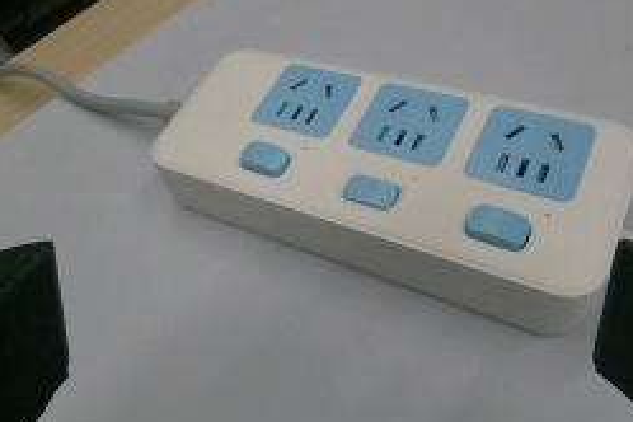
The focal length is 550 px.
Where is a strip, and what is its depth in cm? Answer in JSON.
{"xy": [405, 179], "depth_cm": 18.6}
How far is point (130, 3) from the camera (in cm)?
37.4
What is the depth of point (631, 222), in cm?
19.4
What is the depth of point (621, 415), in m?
0.161
